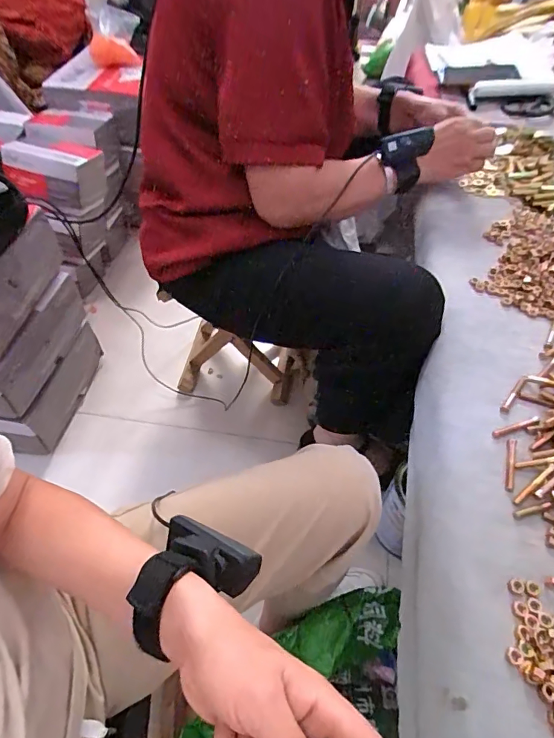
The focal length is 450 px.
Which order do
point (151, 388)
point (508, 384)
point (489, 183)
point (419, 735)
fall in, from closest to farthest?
point (419, 735), point (508, 384), point (489, 183), point (151, 388)

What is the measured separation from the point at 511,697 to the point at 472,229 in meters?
0.623

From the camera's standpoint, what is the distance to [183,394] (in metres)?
1.025

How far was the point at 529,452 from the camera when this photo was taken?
0.468 m

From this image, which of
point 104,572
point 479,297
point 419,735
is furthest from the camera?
point 479,297

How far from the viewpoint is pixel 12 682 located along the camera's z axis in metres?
0.278

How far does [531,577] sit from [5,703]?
0.423 metres

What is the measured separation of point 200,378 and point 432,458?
26.98 inches

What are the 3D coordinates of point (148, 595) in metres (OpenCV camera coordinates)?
(-0.080, 0.141, 0.259)

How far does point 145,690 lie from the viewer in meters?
0.404

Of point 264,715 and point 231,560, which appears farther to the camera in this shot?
point 231,560

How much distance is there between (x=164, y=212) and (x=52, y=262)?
31.1 cm

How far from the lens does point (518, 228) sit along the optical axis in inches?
28.61

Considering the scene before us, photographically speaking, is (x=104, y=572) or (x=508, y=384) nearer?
(x=104, y=572)

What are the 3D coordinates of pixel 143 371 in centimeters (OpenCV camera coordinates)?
(-31.0, 1.4, 102.1)

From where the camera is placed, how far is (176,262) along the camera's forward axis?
0.756m

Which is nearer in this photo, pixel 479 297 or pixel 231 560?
pixel 231 560

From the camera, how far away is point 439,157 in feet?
2.259

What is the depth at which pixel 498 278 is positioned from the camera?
64.8 cm

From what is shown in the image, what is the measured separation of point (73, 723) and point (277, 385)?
77.5 centimetres

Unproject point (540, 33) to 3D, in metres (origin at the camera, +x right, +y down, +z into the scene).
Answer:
(0.596, -0.752, 1.142)

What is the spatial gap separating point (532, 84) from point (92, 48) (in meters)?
1.086

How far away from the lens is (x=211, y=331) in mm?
1113
